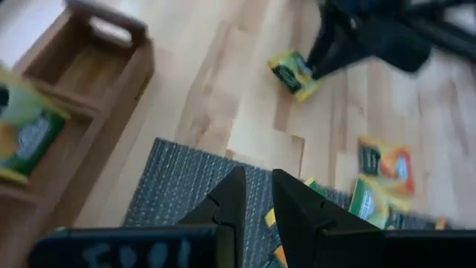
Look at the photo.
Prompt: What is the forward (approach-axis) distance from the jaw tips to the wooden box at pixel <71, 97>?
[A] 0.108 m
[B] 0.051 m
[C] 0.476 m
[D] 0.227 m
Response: A

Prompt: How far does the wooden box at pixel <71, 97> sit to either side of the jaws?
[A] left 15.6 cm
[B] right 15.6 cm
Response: A

